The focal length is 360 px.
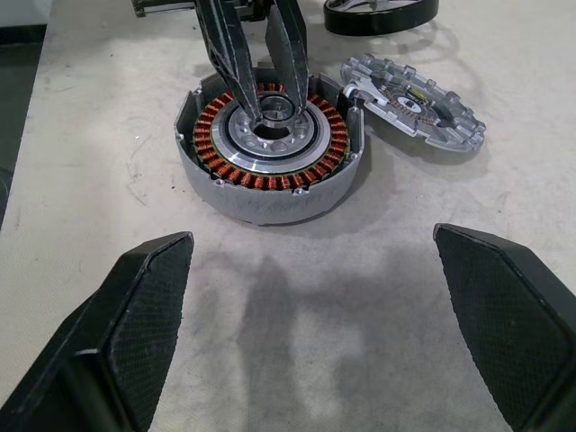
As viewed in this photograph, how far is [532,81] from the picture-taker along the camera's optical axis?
0.24 meters

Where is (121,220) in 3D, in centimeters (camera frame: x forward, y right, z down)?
(16.8, -7.7, 0.2)

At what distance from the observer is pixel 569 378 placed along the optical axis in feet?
0.19

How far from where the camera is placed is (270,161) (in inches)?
6.32

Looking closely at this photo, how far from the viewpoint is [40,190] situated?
174 millimetres

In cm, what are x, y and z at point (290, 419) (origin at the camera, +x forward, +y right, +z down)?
(12.6, 0.2, 7.4)

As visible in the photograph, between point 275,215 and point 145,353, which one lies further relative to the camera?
point 275,215

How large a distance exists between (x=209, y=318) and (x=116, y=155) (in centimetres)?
10.6

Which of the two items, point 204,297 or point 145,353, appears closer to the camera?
point 145,353

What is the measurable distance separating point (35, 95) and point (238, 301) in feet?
0.60

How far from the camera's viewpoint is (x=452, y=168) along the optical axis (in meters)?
0.19

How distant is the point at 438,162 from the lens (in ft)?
0.64

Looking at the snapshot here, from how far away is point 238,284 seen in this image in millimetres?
153

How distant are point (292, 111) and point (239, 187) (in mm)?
57

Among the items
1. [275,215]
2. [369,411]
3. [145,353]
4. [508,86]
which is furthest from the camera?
[508,86]

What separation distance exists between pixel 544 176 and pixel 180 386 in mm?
208

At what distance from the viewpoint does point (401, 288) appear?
15.3cm

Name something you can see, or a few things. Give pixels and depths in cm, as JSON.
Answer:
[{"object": "motor housing", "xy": [271, 193], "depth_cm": 14.3}, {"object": "grey notched lid", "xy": [416, 101], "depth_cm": 20.7}, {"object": "spoked rotor", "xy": [378, 30], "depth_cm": 23.1}]
